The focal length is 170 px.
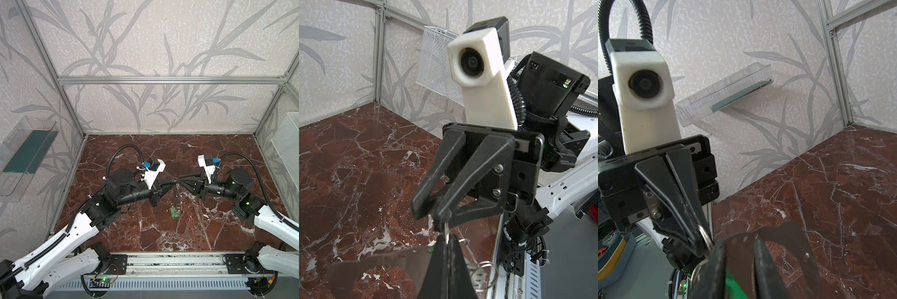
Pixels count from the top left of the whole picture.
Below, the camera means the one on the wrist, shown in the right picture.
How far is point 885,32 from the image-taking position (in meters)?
0.535

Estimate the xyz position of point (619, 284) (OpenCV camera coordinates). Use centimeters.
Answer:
(-44.6, 44.0, 55.5)

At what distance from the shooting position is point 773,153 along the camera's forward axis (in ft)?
2.625

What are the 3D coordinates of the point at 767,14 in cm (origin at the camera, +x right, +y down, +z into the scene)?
(7.0, -46.4, 62.6)

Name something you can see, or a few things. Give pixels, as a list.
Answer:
- green tag (734, 284)
- thin metal ring (703, 234)

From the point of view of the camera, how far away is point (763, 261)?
0.242 ft

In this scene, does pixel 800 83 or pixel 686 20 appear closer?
pixel 686 20

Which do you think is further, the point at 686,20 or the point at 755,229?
the point at 686,20

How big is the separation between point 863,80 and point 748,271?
73.2cm

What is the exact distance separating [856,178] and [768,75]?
415 mm

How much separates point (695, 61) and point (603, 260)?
0.754m

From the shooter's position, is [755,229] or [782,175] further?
[782,175]

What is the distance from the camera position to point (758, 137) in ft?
2.487

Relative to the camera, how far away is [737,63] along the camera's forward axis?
2.127 feet

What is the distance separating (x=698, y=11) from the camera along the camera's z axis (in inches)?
22.39

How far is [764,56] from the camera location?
0.667m

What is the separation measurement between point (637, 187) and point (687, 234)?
0.076 m

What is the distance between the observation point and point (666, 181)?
0.120 m
